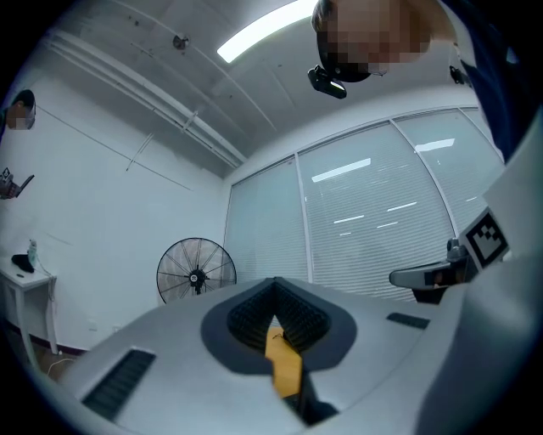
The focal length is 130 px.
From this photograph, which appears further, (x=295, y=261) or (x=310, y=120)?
(x=310, y=120)

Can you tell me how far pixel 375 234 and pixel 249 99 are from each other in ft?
5.859

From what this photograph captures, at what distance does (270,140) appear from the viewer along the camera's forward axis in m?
1.392

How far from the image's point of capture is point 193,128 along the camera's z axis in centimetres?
103.6

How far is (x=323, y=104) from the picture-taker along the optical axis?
3.739 feet

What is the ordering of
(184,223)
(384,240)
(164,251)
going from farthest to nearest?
(184,223) > (164,251) > (384,240)

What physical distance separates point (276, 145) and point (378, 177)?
104.3cm

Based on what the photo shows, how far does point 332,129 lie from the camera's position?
1006mm

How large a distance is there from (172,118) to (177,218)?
3.135 ft

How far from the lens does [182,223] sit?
3.439 feet

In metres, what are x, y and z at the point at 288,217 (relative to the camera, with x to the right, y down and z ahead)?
(0.139, 0.007, 1.010)

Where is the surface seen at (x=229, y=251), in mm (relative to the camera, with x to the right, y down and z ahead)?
(-410, 349, 1223)

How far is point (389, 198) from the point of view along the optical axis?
63.7cm

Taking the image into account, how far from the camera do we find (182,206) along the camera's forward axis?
3.549ft

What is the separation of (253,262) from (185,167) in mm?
1197

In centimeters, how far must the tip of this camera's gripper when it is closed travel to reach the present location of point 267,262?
93.6

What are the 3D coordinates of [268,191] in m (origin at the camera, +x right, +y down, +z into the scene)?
(-0.019, -0.238, 1.183)

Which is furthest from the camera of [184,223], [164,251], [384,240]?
[184,223]

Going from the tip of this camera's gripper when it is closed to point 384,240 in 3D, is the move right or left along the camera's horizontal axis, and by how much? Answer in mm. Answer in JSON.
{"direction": "right", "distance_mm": 669}

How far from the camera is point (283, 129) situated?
1337 mm

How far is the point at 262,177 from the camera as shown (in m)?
1.269

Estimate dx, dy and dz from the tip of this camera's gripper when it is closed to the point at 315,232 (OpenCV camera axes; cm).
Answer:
(30.5, 5.5, 75.8)

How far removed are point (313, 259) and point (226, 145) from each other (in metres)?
1.479

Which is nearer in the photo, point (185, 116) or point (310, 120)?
point (185, 116)

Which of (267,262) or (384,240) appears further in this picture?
(267,262)

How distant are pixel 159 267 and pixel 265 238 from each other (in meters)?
0.912

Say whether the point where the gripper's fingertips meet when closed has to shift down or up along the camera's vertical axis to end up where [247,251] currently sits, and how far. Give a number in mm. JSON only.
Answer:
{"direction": "down", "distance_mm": 260}
